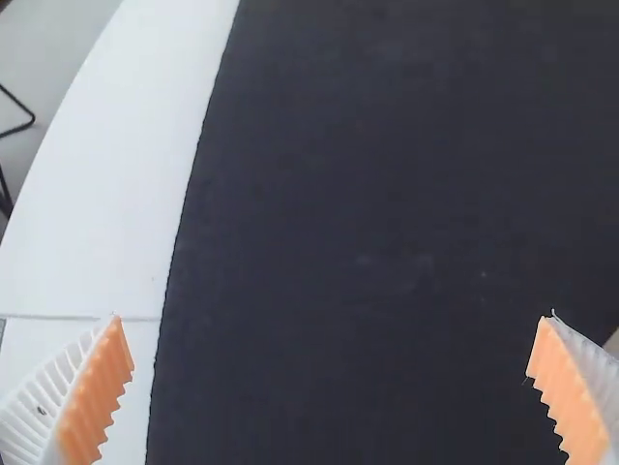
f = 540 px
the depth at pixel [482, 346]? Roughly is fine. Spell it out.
Forty-three centimetres.
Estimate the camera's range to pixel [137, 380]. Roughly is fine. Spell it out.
Forty-four centimetres.
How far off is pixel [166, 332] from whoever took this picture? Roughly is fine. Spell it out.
Forty-five centimetres.
